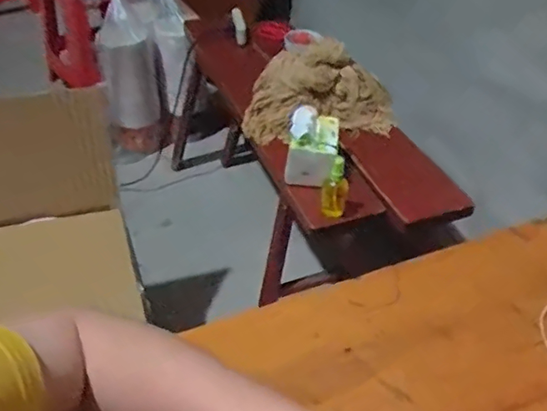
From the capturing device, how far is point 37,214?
1.034 meters

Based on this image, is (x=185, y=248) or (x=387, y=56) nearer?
(x=387, y=56)

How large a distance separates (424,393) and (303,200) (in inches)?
23.06

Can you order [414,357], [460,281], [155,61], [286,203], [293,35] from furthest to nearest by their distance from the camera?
1. [155,61]
2. [293,35]
3. [286,203]
4. [460,281]
5. [414,357]

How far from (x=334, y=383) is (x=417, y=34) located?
2.842 feet

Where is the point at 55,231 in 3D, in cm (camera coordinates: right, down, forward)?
(-42.8, 5.2, 106.0)

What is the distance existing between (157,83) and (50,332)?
1523 mm

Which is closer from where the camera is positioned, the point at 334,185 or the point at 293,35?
the point at 334,185

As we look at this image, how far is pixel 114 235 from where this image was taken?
43.26 inches

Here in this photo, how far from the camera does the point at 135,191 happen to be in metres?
1.761

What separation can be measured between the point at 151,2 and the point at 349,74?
3.249ft

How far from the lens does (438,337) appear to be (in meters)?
0.536

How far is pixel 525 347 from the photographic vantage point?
1.755 feet

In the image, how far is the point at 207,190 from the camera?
6.020ft

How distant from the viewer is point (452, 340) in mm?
535

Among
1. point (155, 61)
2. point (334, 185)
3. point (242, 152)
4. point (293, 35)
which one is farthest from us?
point (242, 152)

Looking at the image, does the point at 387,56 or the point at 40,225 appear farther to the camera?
the point at 387,56

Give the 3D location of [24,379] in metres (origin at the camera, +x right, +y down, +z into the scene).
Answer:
(-0.137, 0.096, 0.296)

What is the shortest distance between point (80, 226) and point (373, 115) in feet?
2.251

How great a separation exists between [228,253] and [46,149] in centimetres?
88.1

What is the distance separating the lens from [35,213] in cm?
103.2

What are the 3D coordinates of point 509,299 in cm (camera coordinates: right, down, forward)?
(25.5, 10.1, 57.0)

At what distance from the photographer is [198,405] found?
0.332 meters
